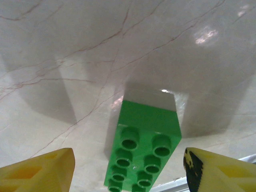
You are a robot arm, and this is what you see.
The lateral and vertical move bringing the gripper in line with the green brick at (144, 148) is 8 mm to the right and 13 mm up.
